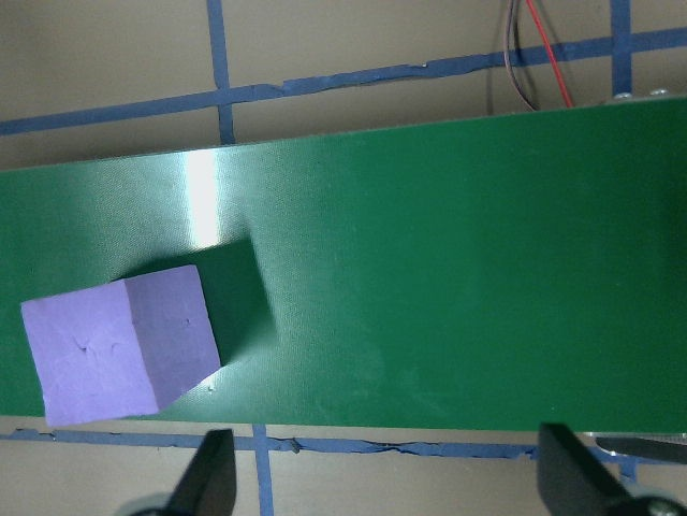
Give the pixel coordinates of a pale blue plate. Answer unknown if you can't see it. unknown
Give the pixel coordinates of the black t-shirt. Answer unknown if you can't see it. unknown
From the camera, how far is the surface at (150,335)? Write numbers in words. twenty-three centimetres
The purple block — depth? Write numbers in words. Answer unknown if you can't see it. twenty-two centimetres
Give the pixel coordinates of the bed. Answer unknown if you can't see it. unknown
